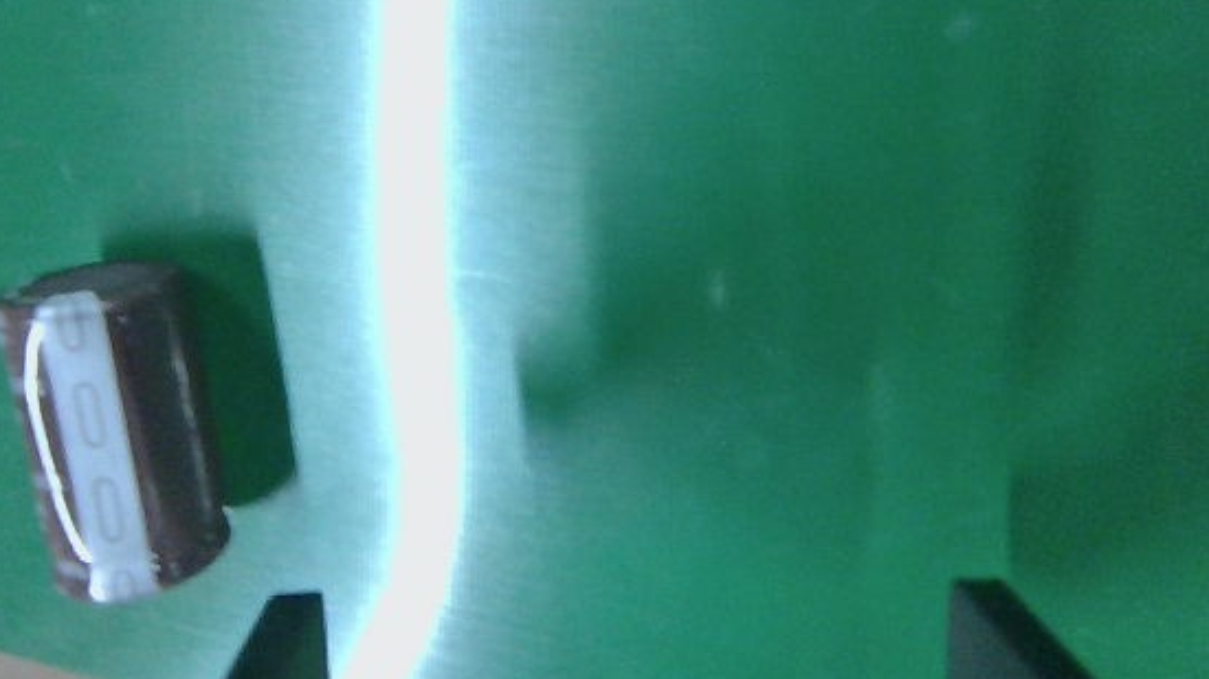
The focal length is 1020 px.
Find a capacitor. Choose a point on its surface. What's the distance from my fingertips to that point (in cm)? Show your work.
Where the fingertips would meet: pixel (631, 605), depth: about 16.0 cm
Capacitor: pixel (93, 339), depth: about 16.5 cm
Ahead = object depth - fingertip depth = 16.5 - 16.0 = 0.5 cm
Right of the fingertips: about -8.7 cm
Down from the fingertips: about -4.1 cm
Straight-line distance = sqrt(ahead^2 + right^2 + down^2) = sqrt(0.5^2 + (-8.7)^2 + (-4.1)^2) = 9.6 cm
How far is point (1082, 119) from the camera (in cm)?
13.9
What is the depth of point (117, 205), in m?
0.184
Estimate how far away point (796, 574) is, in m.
0.166
